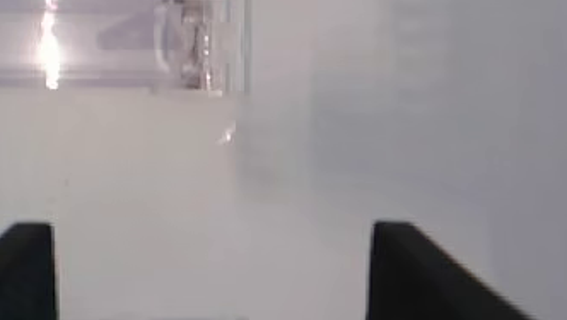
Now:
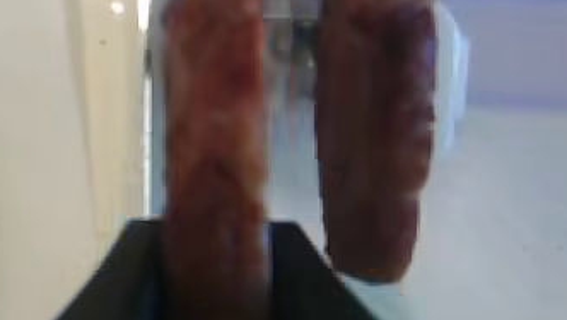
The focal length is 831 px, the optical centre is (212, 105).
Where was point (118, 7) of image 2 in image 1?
out of view
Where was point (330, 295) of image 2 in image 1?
on the gripper
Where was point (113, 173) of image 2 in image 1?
out of view
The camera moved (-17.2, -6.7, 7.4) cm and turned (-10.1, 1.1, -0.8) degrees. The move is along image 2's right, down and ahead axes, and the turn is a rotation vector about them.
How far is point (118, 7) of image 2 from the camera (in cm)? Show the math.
Match in image 1: out of view, so can't triangulate
Depth by eye ≈ 24.0 cm
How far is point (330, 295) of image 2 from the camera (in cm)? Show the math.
Match in image 1: it moves with the camera, so can't triangulate
Depth by eye ≈ 9.4 cm
